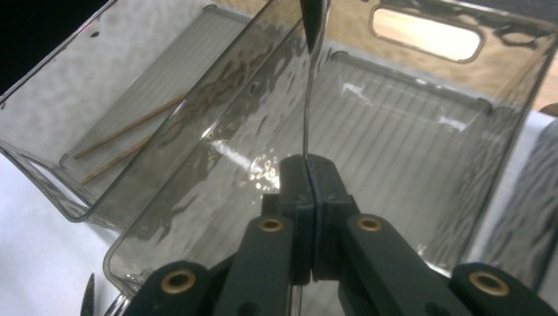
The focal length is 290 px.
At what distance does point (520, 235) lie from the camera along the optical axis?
0.157 metres

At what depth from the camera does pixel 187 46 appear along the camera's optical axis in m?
0.333

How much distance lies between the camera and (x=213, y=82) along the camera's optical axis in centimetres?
21.1

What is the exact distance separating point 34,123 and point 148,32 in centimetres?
14.3

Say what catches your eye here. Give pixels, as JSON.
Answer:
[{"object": "spoon", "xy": [308, 99]}]

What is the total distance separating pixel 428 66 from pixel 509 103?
0.074 metres

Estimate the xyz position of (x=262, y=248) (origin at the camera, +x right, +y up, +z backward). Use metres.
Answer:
(-0.003, -0.020, -0.062)

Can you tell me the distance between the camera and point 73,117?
28.7 cm

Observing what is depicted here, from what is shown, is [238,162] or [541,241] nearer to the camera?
[541,241]

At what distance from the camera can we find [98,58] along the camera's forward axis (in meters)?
0.284

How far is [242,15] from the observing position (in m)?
0.337

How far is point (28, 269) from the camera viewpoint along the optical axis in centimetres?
24.9

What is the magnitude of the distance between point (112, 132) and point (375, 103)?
0.264 meters

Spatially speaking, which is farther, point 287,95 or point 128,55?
point 128,55

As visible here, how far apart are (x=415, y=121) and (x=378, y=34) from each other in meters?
0.082

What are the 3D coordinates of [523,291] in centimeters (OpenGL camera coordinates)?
(4.5, -2.5, -5.2)

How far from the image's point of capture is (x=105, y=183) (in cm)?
26.9

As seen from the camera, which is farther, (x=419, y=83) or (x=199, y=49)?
(x=199, y=49)
